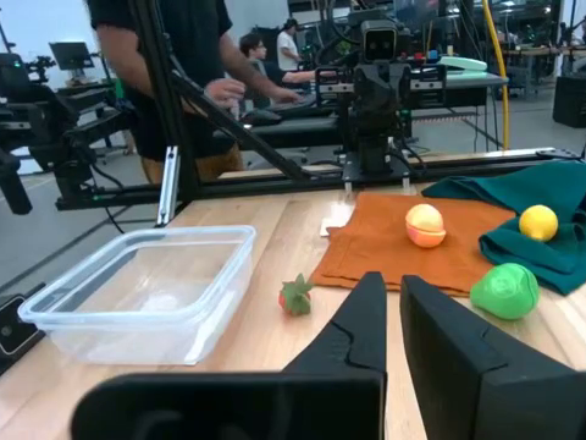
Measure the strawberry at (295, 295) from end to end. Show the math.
Actual size ~ 3.4 cm
Opposite edges: (294, 314), (296, 280)
Size in pixels = sqrt((296 - 294)**2 + (314 - 280)**2) = 34 px
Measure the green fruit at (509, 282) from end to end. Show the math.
Actual size ~ 5.0 cm
Opposite edges: (496, 314), (518, 264)
Size in pixels = sqrt((518 - 496)**2 + (314 - 264)**2) = 55 px
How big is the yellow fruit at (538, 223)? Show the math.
Actual size ~ 4.3 cm
Opposite edges: (538, 205), (538, 240)
Size in pixels = 240 - 205 = 35 px
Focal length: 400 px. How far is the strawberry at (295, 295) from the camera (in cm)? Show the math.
Depth = focal length * actual size / size in pixels = 400 * 3.4 / 34 = 40.0 cm
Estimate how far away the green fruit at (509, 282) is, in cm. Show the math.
Depth = focal length * actual size / size in pixels = 400 * 5.0 / 55 = 36.4 cm
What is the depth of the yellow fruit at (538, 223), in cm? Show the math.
Depth = focal length * actual size / size in pixels = 400 * 4.3 / 35 = 49.1 cm
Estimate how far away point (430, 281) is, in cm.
43.1
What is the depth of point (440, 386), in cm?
7.2
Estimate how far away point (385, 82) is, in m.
0.54
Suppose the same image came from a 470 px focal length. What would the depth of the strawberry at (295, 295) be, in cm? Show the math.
Depth = focal length * actual size / size in pixels = 470 * 3.4 / 34 = 47.0 cm
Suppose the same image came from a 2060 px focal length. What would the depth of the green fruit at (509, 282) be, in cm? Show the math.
Depth = focal length * actual size / size in pixels = 2060 * 5.0 / 55 = 187.3 cm
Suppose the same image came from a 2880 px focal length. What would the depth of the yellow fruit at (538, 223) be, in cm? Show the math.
Depth = focal length * actual size / size in pixels = 2880 * 4.3 / 35 = 353.8 cm
